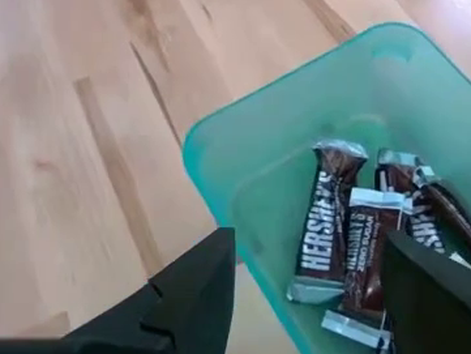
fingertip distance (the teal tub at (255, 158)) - 0.134 meters
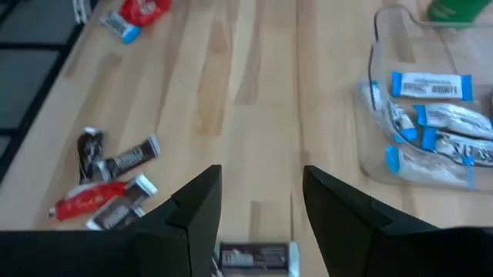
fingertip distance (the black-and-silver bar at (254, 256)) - 0.168 meters
